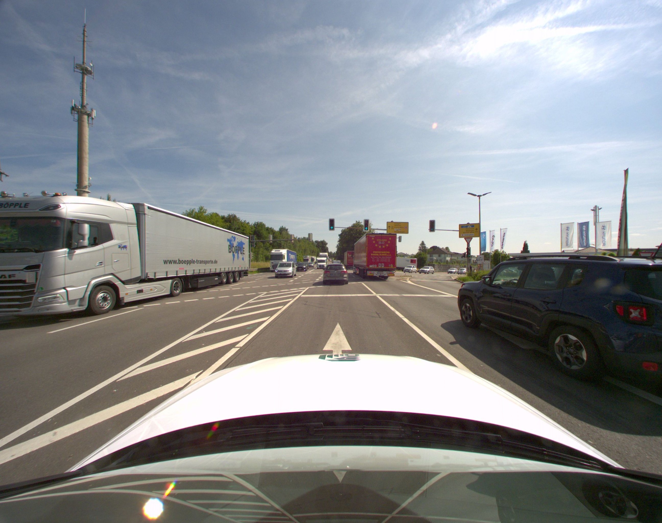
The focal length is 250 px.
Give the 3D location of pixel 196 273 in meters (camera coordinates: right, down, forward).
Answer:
(-7.83, 0.75, 13.96)

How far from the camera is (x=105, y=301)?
8.16 m

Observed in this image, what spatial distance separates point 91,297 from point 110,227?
2.36 m

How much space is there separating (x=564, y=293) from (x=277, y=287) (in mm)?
13859

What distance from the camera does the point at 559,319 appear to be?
136 inches

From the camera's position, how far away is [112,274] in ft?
27.8

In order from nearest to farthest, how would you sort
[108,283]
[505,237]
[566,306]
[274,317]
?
1. [566,306]
2. [274,317]
3. [108,283]
4. [505,237]

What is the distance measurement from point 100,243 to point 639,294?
1182 cm

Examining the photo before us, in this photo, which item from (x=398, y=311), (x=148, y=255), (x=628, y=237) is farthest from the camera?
(x=628, y=237)

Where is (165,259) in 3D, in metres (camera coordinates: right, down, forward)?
(-7.68, -0.01, 11.18)

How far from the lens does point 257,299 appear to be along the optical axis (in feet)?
34.3

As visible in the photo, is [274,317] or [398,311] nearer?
[274,317]

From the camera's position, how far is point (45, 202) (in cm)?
791

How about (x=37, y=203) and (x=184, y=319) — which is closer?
(x=184, y=319)

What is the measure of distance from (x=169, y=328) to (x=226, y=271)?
502 inches

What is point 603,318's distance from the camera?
9.42 feet

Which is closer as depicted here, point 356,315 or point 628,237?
point 356,315

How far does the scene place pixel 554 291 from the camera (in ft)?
11.9

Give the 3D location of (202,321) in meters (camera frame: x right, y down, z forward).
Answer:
(-3.61, 1.65, 6.70)

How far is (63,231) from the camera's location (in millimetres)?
8733

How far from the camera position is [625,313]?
8.95 ft

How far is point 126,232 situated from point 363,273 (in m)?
18.2

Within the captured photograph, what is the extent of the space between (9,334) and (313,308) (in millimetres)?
7393
